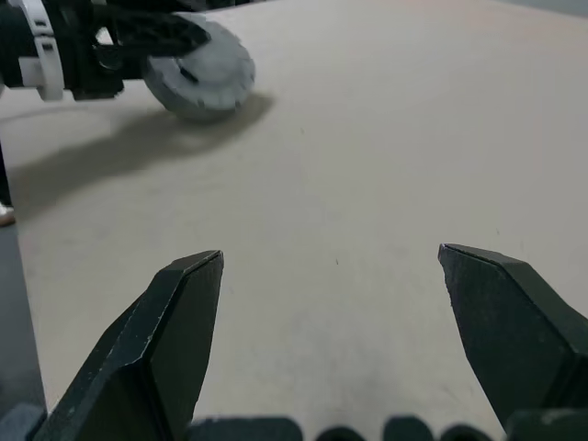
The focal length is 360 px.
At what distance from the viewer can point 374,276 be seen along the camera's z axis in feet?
0.630

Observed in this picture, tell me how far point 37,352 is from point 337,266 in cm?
14.9

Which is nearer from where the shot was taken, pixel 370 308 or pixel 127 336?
pixel 127 336

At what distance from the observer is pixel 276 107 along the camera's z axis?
0.331 meters

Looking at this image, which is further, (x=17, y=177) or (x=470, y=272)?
(x=17, y=177)

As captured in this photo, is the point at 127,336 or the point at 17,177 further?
the point at 17,177

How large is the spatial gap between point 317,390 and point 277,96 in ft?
0.894

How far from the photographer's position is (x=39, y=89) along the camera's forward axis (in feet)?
0.767

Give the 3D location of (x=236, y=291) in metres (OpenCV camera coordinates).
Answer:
(-0.026, 0.036, 0.185)

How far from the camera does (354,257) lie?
0.201 m

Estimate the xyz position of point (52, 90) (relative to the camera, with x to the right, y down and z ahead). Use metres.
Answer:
(-0.150, -0.084, 0.229)

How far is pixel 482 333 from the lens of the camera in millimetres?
80

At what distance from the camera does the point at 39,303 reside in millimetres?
183

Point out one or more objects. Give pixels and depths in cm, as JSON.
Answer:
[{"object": "round grey assembly", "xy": [207, 77], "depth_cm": 27.8}]

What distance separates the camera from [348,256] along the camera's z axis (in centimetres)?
20.2

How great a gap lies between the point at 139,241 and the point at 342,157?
15.2cm

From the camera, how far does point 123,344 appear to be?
6.1 centimetres

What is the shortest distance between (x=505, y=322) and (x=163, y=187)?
8.81 inches
